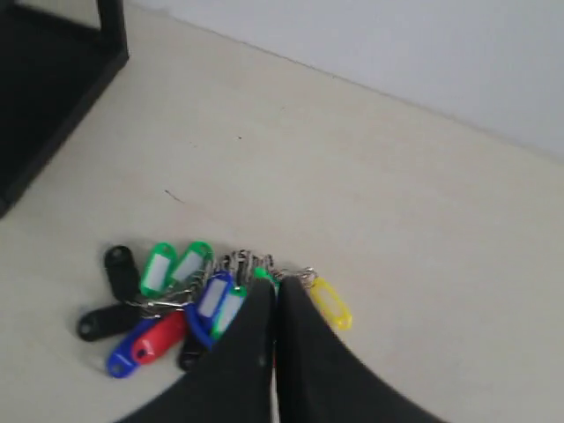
Query: Tell me if the blue tag at x=212, y=299 is beyond 20 cm from the camera. Write "N/A" for anything that's not in the picture.
Result: yes
Query: What is the distance between the camera and the point at x=241, y=257 in centimetres? Digits only.
Result: 37.6
Query: What's the distance to the black tag at x=119, y=263 from the camera position in centimetres? Digits only. Write "N/A" for anything that's not in the picture.
Result: 35.1
Query: Give me the depth of the red tag at x=159, y=337. Give it in centimetres. Digits only. Write "N/A" for anything that's not in the picture.
Result: 32.5
Query: How far back from the yellow tag at x=330, y=304 is the point at x=338, y=25 along the optical axis in centimetres? Digits only. Write "N/A" for anything that's not in the picture.
Result: 10.5
